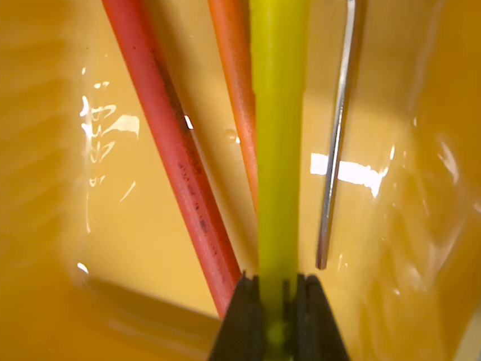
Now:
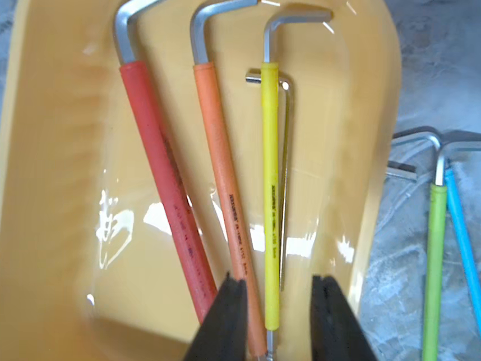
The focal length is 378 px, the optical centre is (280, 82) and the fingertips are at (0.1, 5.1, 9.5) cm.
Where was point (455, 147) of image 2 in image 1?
out of view
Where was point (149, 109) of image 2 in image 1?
[135, 22]
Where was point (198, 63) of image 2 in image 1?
out of view
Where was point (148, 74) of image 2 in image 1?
out of view
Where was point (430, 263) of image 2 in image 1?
out of view
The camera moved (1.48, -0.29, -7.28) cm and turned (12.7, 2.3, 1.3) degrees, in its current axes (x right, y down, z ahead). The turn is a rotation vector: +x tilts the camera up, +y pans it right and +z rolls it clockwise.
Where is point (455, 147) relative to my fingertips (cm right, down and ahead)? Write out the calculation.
Same point in image 1: out of view, so can't triangulate
Depth by eye ≈ 19.9 cm
Right of the camera ≈ 9.2 cm
Down from the camera ≈ 3.2 cm
From the fingertips = (right, down, depth) − fingertips = (9.2, 3.2, 19.9) − (0.1, 5.1, 9.5) = (9.1, -1.9, 10.4) cm
Between the fingers? no
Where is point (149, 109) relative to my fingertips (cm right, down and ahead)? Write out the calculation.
Same point in image 1: (135, 22)
Lens distortion: small
Corrected for the turn = (135, 22) rotated by (-12.7, -2.3, -1.3) degrees = (118, 110)
Parallax in x = 118 − 149 = -31 px
Pixels from centre = 118 − 280 = -162 px
Depth = (focal length × move right − pixels from centre × move ahead) ÷ parallax = (378 × 1.48 − (-162) × (-7.28)) ÷ (-31) = (559.44 − 1179.36) ÷ (-31) = -619.92 ÷ (-31) = 20.0 cm
Right of the camera = (x − centre x) × depth ÷ focal length = (149 − 280) × 20.0 ÷ 378 = -6.9 cm
Down from the camera = (y − centre y) × depth ÷ focal length = (109 − 82) × 20.0 ÷ 378 = 1.4 cm
From the fingertips = (right, down, depth) − fingertips = (-6.9, 1.4, 20.0) − (0.1, 5.1, 9.5) = (-7.0, -3.7, 10.5) cm
Between the fingers? no
